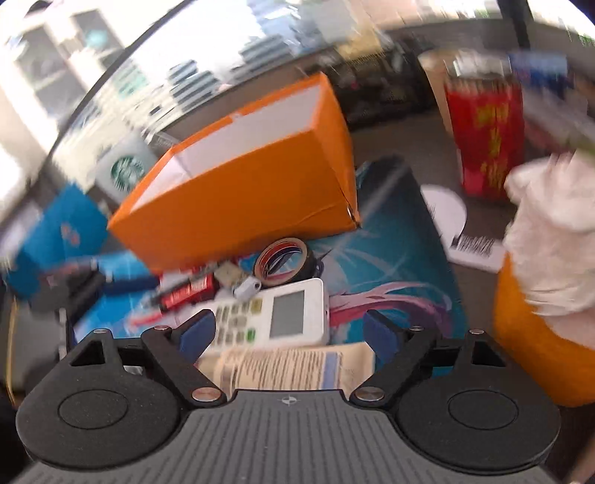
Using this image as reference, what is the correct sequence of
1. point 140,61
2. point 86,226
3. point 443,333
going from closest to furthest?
point 443,333
point 140,61
point 86,226

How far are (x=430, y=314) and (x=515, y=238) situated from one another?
9.9cm

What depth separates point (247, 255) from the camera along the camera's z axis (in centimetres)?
28.8

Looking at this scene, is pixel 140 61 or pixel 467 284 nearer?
pixel 467 284

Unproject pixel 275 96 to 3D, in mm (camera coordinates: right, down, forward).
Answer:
(-15, -204, 339)

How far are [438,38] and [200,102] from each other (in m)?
0.476

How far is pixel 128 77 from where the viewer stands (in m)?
0.467

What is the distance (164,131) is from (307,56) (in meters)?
0.364

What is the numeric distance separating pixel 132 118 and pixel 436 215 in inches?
26.56

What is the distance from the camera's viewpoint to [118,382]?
0.052 meters

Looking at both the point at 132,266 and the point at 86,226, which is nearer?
the point at 132,266

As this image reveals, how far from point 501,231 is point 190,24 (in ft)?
1.874

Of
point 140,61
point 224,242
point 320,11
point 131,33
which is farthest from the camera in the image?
point 131,33

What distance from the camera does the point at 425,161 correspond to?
0.264m

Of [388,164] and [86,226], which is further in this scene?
[86,226]

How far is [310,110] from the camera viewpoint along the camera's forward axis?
34.5 centimetres

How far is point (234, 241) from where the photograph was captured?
27.5 cm

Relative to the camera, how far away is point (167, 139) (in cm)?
47.9

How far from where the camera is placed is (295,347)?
17.5cm

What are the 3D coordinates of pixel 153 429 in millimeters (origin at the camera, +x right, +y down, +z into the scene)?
(-25, 34, 40)

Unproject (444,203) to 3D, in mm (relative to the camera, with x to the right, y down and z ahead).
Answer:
(138, -38, 213)

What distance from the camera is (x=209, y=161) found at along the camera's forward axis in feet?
1.417

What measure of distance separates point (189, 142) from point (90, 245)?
0.434 metres
